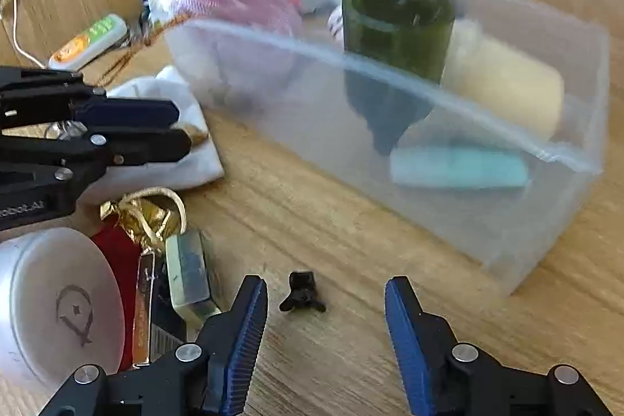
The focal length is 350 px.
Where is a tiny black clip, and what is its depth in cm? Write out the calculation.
Location: (302, 292)
Opposite edges: (302, 270), (302, 309)
Size in pixels = 309 - 270 = 39 px
Real size ≈ 1.5 cm
Distance = focal length × real size / size in pixels = 350 × 1.5 / 39 = 13.5 cm
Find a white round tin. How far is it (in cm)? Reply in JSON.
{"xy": [46, 312], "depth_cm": 8.2}
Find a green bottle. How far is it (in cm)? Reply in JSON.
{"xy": [397, 23], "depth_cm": 10.2}
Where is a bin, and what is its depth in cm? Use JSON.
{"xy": [443, 142], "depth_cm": 11.2}
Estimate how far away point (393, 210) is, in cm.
16.7
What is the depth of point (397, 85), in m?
0.108
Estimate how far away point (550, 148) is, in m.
0.083
